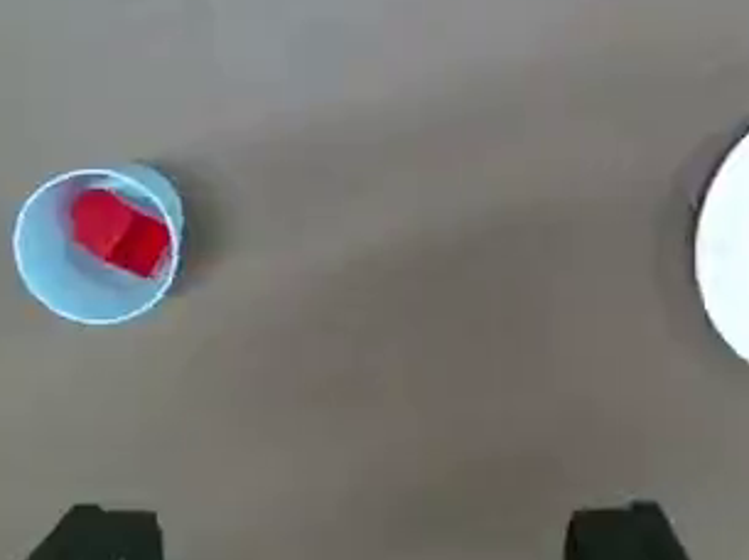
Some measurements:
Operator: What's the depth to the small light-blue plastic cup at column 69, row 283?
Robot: 47.8 cm
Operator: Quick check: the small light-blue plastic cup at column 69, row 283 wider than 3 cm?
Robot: Yes
